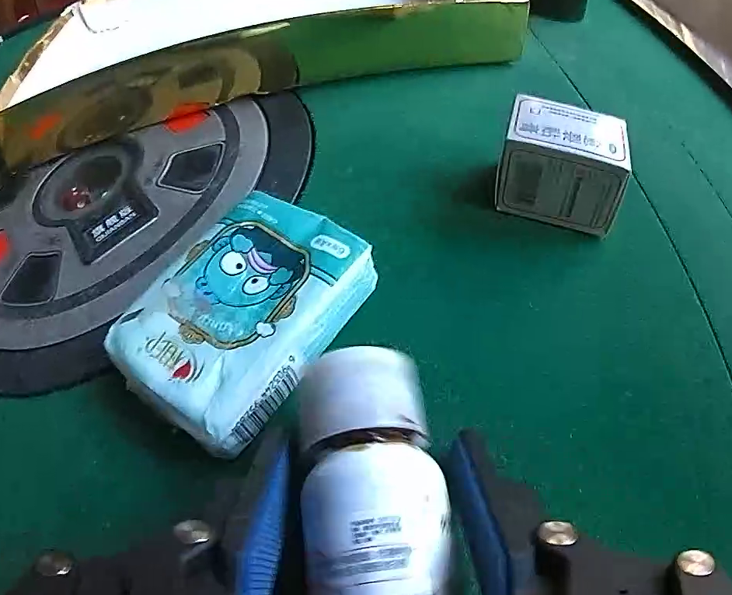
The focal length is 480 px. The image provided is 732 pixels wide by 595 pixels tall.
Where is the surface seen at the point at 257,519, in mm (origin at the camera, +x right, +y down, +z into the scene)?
(-21, 42, 82)

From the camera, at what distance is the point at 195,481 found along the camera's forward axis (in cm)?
12.4

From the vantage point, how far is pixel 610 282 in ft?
0.52

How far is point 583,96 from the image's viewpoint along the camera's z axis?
233mm

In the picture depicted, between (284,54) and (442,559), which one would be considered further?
(284,54)

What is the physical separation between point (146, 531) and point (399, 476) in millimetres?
79

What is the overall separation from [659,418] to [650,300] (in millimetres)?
46

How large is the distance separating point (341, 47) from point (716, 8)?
46.96 inches

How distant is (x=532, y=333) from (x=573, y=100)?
0.16m

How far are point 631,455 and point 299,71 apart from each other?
0.23 m

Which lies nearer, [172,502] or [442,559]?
[442,559]

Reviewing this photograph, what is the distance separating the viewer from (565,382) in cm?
13.7

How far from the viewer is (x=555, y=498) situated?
11.6 cm

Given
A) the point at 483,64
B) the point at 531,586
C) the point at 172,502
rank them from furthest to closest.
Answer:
the point at 483,64 → the point at 172,502 → the point at 531,586

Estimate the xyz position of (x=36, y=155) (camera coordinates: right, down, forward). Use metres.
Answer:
(-0.188, -0.083, 0.217)

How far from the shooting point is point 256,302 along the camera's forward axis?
0.14 m

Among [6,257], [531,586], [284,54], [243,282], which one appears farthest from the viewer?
[284,54]

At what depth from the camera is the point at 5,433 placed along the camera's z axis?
0.435 feet

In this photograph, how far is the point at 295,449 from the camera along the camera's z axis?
4.76 inches

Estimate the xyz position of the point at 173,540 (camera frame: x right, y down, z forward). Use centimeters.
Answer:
(-3.4, 4.3, 7.2)

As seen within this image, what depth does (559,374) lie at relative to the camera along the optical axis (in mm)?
138

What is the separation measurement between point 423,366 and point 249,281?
0.06 m
